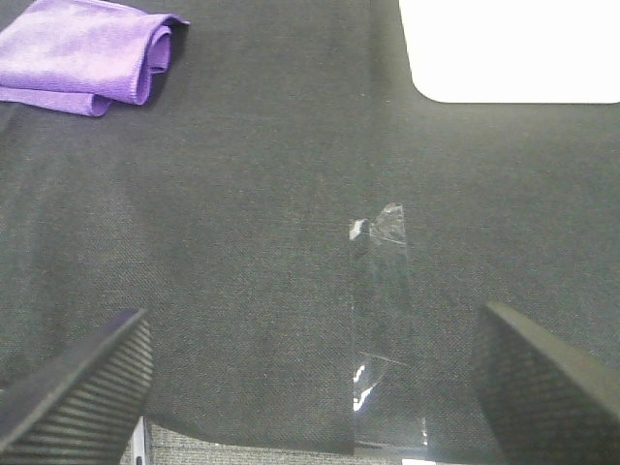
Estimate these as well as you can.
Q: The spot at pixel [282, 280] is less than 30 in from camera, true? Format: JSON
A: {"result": true}
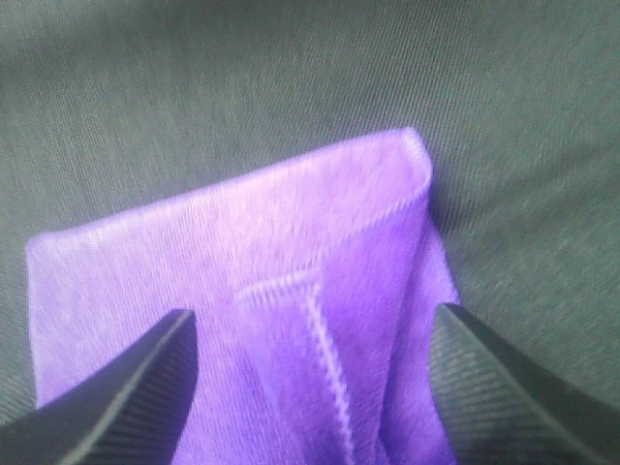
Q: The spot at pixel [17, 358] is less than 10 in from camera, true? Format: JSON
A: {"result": true}
